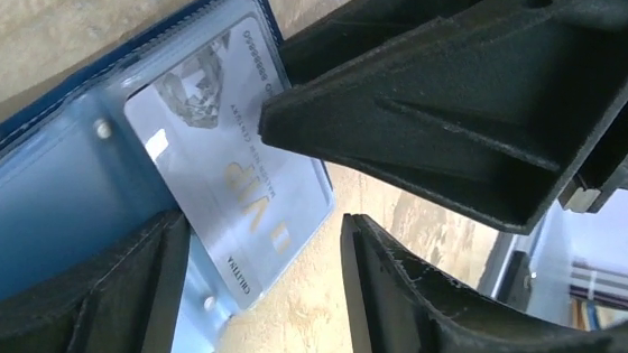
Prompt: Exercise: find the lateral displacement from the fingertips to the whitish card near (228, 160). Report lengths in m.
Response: left: 0.012 m

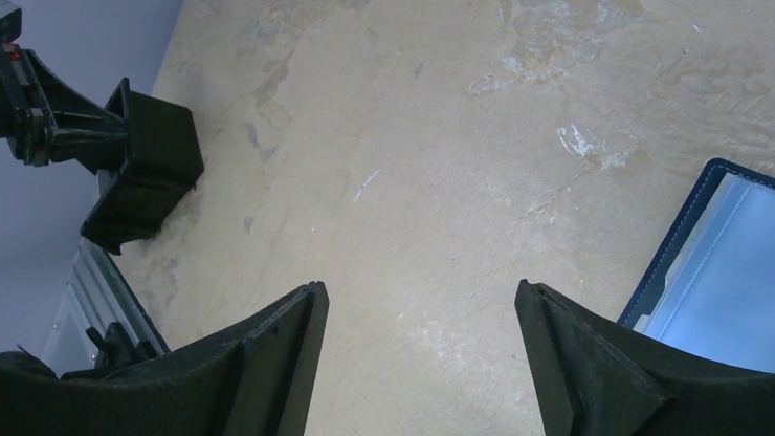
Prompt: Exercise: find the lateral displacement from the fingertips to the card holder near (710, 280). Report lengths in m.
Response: right: 0.131 m

